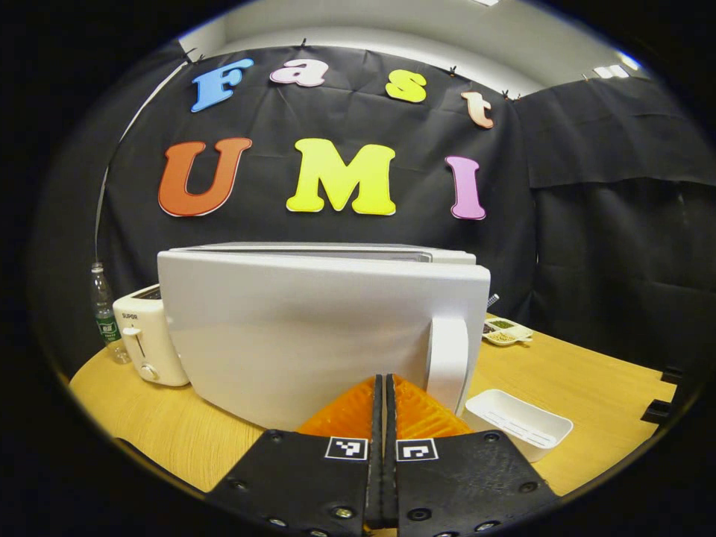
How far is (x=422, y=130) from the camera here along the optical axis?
2.410ft

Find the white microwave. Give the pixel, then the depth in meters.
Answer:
(321, 335), 0.148 meters

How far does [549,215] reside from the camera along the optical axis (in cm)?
77.3

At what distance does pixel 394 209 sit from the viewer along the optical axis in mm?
724

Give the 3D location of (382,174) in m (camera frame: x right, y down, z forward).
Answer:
(0.070, -0.345, 0.711)

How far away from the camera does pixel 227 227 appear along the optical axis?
60.1cm

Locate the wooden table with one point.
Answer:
[590,373]

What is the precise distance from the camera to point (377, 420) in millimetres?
87

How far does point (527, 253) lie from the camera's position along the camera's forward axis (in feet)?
2.782

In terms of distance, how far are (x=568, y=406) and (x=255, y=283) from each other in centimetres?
44.0

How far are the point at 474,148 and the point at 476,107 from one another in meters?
0.322

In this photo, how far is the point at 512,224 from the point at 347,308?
0.962 meters

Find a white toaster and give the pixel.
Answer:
(146,345)

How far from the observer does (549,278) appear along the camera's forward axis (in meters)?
0.789

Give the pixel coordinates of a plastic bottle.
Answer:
(104,309)

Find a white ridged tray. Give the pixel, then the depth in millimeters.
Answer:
(519, 424), 182 millimeters

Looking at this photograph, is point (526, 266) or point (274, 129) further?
point (526, 266)

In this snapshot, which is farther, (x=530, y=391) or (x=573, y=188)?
(x=573, y=188)

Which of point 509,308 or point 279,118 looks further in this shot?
point 509,308

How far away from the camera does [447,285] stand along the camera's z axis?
13.3 cm

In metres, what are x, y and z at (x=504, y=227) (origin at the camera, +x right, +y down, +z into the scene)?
(0.582, -0.194, 0.814)

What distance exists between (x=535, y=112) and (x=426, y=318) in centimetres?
138.4
